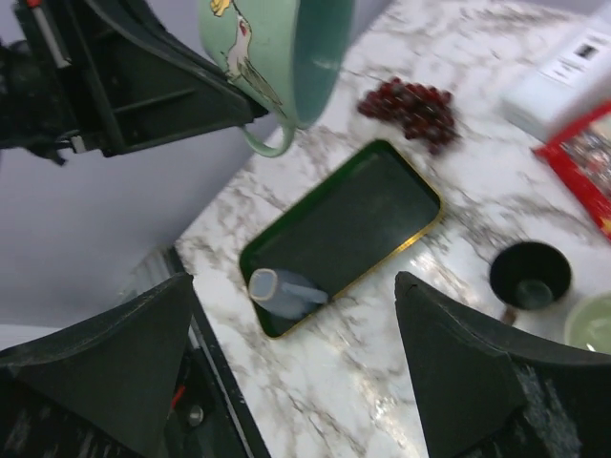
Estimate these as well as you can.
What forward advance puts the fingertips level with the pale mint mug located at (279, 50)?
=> In the pointing direction, the distance still to close between the jaws and the pale mint mug located at (279, 50) is 7.2 cm.
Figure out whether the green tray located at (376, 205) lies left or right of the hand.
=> To bring the tool in line with the green tray located at (376, 205), nudge it right.
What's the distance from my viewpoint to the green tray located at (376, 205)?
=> The green tray located at (376, 205) has a depth from the camera of 55.1 cm.
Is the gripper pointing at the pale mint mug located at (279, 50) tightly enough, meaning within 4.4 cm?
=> No.
